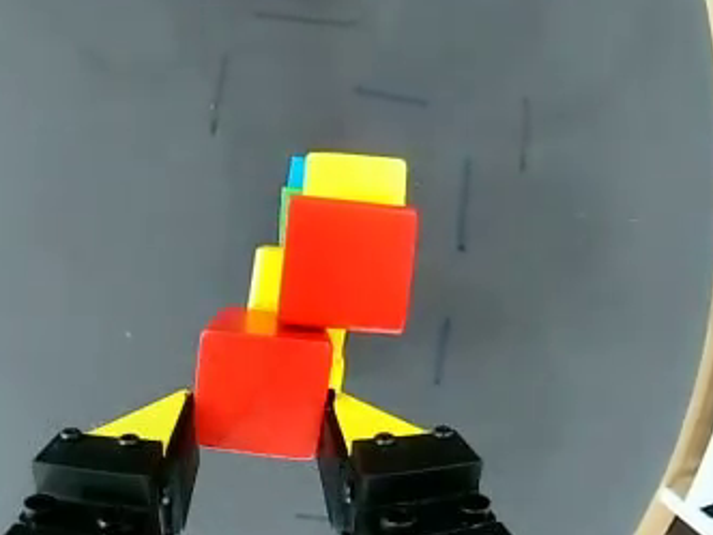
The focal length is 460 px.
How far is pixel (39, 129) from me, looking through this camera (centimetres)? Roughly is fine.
That's 20 centimetres.
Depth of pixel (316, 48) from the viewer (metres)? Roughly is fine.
Around 0.21 metres.
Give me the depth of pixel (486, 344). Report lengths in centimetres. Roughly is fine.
Depth: 23 centimetres.
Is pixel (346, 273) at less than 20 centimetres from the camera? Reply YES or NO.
YES.
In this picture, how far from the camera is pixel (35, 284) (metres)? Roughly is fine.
0.20 metres from the camera.
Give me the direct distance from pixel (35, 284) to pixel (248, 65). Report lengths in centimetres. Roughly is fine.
About 17 centimetres.
